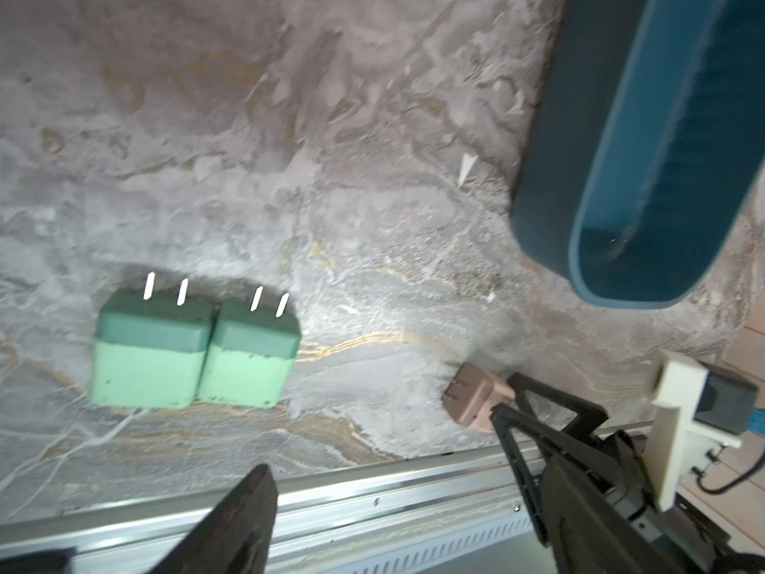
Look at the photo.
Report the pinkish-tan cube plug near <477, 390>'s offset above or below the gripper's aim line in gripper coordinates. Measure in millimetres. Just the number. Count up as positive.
-90
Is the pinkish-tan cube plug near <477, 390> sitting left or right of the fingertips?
right
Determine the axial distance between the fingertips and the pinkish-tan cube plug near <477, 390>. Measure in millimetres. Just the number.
126
